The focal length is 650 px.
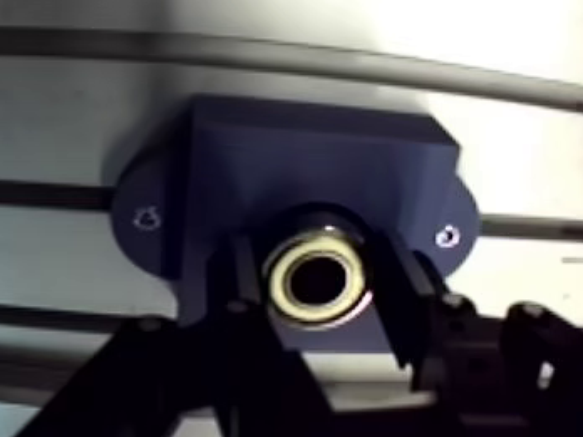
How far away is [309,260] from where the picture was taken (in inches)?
7.02

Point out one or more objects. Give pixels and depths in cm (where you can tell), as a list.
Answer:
- metal ring bearing [315,280]
- dark blue housing [302,164]: 17.2 cm

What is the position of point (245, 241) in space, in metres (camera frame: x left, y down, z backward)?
(0.012, 0.006, -0.169)

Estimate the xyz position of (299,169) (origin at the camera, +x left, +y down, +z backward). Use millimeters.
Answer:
(-2, -13, -172)

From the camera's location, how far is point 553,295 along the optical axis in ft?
0.79

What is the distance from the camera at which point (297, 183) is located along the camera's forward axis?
6.85 inches

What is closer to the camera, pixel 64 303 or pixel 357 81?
pixel 357 81

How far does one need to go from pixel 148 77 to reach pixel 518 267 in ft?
0.49

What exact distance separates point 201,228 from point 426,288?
0.211 feet

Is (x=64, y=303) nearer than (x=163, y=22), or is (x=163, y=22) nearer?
(x=163, y=22)

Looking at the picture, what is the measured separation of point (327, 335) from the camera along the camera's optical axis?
19.9 centimetres

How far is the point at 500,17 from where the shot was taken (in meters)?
0.18

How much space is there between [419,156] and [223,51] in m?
0.06

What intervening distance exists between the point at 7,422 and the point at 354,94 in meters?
0.17

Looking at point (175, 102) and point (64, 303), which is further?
point (64, 303)

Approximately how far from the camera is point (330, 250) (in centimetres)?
17.5

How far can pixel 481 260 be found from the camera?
227 millimetres

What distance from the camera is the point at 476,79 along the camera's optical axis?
200 mm
